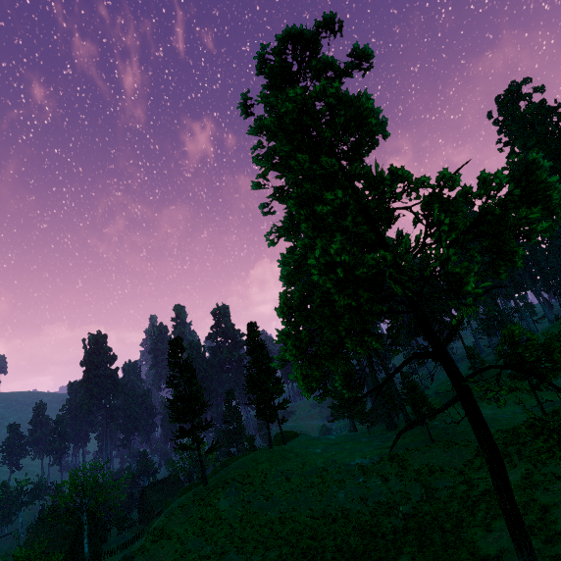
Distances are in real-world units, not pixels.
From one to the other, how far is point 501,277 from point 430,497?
2373cm

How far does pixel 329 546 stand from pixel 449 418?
22.8 meters

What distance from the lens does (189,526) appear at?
27.9 meters

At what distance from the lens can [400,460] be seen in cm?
3050

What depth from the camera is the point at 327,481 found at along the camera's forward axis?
3063cm

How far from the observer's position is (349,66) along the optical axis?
12.5 m

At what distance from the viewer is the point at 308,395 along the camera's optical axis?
30.0 ft

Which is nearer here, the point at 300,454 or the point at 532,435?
the point at 532,435

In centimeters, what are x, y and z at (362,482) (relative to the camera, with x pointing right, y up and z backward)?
(764, -1886, -2890)

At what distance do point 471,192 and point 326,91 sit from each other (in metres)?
4.78

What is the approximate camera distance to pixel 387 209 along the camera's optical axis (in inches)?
349

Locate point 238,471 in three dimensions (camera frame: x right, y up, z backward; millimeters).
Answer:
(-4605, -21038, -33995)

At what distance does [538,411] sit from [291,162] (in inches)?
1748

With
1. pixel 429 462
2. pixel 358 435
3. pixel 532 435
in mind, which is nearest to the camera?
pixel 532 435

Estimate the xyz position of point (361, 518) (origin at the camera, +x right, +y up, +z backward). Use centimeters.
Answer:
(642, -1892, -2450)

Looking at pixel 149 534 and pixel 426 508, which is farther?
pixel 149 534

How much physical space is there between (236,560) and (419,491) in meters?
15.6

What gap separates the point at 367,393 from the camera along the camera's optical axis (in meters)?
9.50

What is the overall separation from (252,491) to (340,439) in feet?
56.8

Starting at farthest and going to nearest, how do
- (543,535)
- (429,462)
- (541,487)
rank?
(429,462) > (541,487) > (543,535)

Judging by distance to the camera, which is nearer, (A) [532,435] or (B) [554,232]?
(A) [532,435]

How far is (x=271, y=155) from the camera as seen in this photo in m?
11.2

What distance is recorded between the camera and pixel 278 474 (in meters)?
32.9
